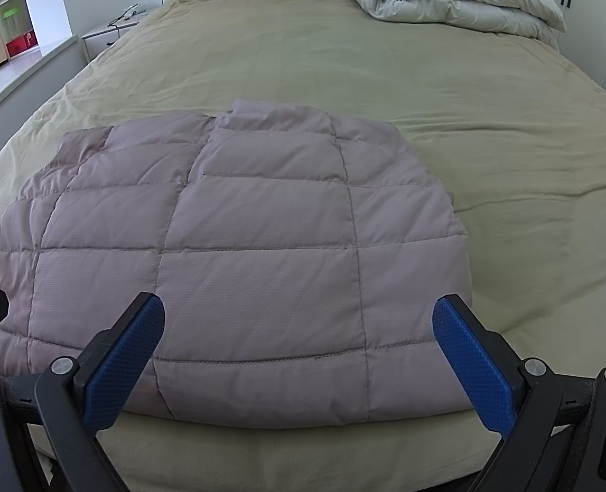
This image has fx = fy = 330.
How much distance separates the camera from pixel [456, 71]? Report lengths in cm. 58.8
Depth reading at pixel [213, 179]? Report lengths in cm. 25.1
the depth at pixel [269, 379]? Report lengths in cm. 18.5
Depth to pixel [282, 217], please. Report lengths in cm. 23.4
